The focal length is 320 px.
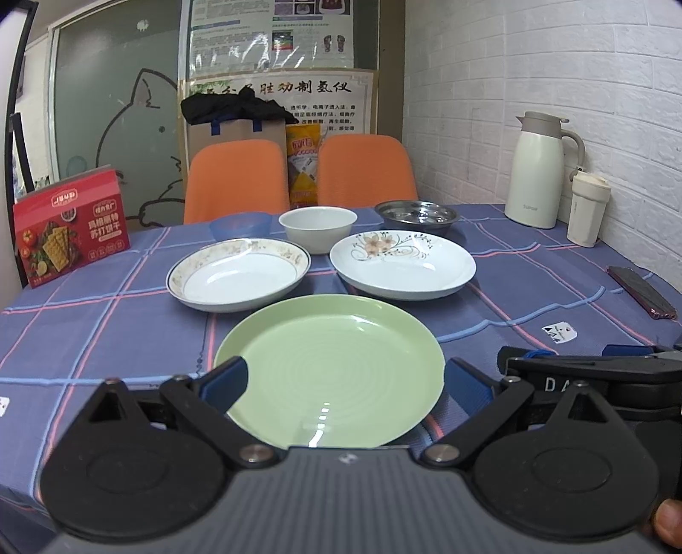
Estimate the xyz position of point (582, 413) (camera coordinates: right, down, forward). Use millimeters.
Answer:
(70, 40, 72)

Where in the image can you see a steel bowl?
(416, 213)

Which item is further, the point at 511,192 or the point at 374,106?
the point at 374,106

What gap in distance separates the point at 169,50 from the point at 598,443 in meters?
1.75

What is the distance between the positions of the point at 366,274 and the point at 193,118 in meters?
1.16

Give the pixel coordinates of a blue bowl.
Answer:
(241, 225)

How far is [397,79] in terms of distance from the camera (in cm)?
132.9

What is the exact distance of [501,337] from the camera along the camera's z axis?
0.28 metres

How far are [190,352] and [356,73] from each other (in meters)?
1.48

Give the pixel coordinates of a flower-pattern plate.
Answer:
(403, 264)

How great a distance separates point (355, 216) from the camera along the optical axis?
46.5cm

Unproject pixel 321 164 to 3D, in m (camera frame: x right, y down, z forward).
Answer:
(-0.108, -0.408, 1.034)

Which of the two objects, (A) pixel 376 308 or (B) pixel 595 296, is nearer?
(A) pixel 376 308

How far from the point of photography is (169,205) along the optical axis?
1396mm

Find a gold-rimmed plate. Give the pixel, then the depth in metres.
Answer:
(238, 279), 0.377 metres

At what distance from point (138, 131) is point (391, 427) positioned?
1687 millimetres

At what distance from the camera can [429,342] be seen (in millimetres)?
258

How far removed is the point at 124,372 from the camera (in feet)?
0.74

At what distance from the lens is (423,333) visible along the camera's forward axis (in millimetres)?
268

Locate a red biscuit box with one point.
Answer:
(70,226)

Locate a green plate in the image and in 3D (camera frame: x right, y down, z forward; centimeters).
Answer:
[330,369], at (-1.8, 7.0, 25.2)

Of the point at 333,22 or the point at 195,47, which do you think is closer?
the point at 195,47

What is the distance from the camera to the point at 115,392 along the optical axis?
0.234 feet
